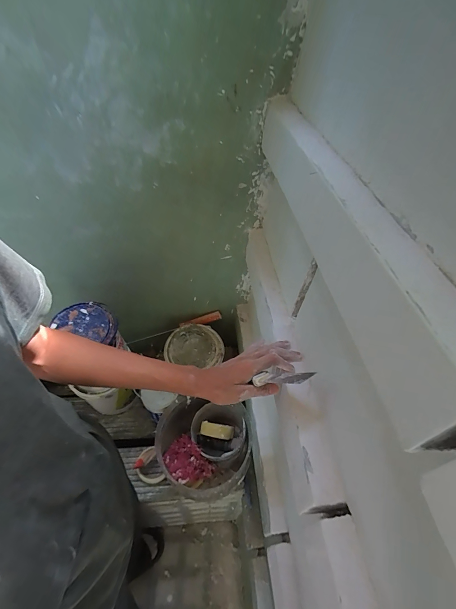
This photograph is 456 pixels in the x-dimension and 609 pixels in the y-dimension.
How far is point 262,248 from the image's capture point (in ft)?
2.237

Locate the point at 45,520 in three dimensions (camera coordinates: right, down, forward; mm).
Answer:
(-179, 212, 284)

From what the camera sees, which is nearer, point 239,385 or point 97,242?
point 239,385

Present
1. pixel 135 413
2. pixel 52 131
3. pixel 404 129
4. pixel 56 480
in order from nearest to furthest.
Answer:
pixel 56 480 → pixel 52 131 → pixel 404 129 → pixel 135 413

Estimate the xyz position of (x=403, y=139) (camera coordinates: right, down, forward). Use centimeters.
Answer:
(37.0, -34.7, 61.1)

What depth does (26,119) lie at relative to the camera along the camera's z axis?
0.506 meters

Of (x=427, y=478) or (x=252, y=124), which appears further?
(x=252, y=124)

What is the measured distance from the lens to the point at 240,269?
0.799 meters

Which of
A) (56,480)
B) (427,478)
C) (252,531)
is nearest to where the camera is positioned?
(427,478)

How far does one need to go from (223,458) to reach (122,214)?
0.623 metres

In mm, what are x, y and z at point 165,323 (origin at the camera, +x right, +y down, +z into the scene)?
(-206, 62, 957)

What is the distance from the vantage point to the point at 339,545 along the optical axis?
322 millimetres

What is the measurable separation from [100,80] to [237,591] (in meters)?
1.518

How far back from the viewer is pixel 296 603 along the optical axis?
48.9 cm

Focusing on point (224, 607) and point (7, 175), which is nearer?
point (7, 175)

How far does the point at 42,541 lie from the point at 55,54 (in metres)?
0.644

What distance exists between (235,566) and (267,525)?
2.380 ft

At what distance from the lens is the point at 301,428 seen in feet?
1.330

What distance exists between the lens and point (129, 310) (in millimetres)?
893

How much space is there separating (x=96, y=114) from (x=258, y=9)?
0.305m

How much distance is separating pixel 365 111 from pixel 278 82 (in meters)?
0.189

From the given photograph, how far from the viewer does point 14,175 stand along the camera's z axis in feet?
1.888

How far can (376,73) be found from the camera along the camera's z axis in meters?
0.412
